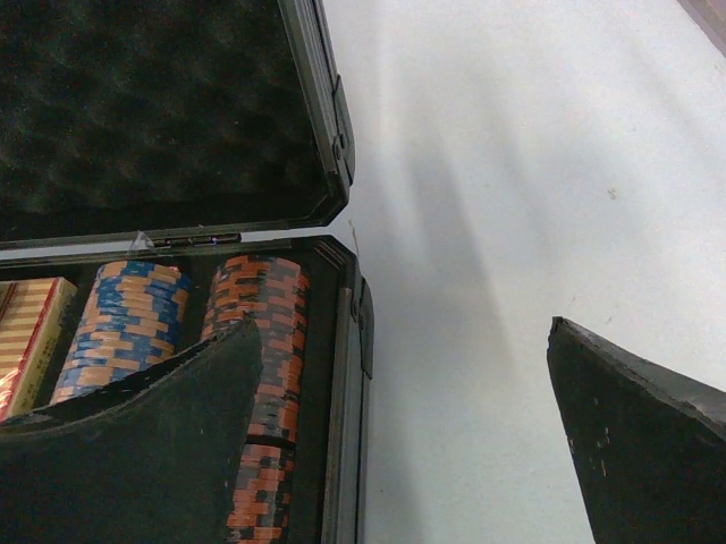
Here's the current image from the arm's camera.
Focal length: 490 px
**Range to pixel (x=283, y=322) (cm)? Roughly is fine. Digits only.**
18

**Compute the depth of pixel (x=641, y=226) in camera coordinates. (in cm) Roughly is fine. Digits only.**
24

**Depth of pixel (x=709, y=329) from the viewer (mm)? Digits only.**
207

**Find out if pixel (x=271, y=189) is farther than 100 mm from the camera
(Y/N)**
Y.

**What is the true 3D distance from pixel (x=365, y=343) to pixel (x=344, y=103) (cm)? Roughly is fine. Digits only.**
10

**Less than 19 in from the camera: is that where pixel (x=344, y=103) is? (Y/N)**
Y.

